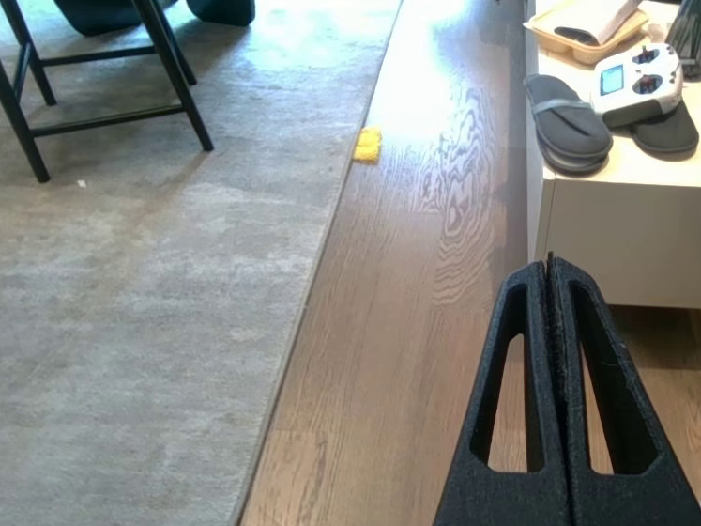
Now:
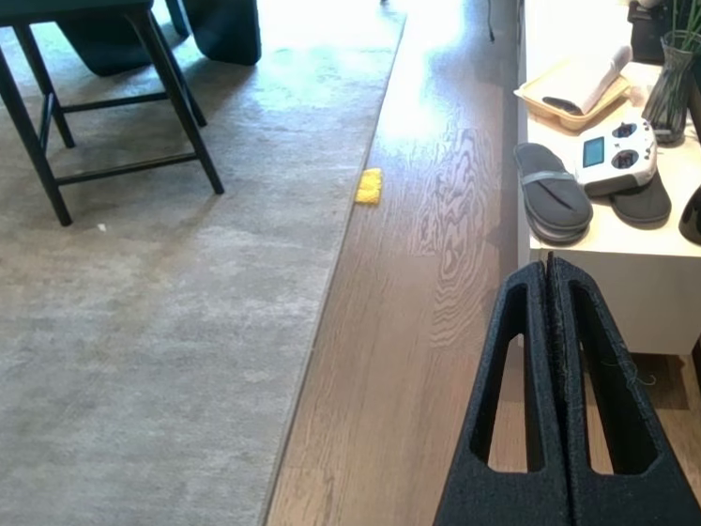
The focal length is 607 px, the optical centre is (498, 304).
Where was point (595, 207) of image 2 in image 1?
[614, 137]
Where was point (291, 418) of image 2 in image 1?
[280, 378]
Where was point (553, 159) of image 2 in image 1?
[567, 90]
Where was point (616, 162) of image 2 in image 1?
[637, 87]
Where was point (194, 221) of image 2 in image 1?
[181, 178]
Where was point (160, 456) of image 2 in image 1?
[137, 418]
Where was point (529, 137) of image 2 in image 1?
[540, 70]
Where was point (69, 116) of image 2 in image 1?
[50, 73]
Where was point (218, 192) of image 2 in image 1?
[207, 149]
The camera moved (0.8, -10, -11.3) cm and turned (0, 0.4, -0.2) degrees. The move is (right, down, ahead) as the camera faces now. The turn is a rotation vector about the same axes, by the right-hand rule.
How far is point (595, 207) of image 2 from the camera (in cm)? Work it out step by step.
Same point in image 1: (614, 137)
Lens distortion: small
Without the rotation = (614, 137) rotated by (0, -0.4, 0.2) degrees = (610, 138)
Disparity in y = 138 - 207 = -69 px
Pixels from centre = 138 - 304 = -166 px
Depth = (focal length · move down - pixels from centre · move ahead) / disparity = (607 · (-10) - (-166) · (-11.3)) / (-69) = (-6070 - 1875.8) / (-69) = -7945.8 / (-69) = 115.2 cm
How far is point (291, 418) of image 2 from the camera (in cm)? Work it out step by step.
Same point in image 1: (280, 378)
Lens distortion: small
Without the rotation = (280, 378) rotated by (0, -0.4, 0.2) degrees = (275, 377)
Disparity in y = 377 - 418 = -41 px
Pixels from centre = 377 - 304 = 73 px
Depth = (focal length · move down - pixels from centre · move ahead) / disparity = (607 · (-10) - 73 · (-11.3)) / (-41) = (-6070 - (-824.9)) / (-41) = -5245.1 / (-41) = 127.9 cm
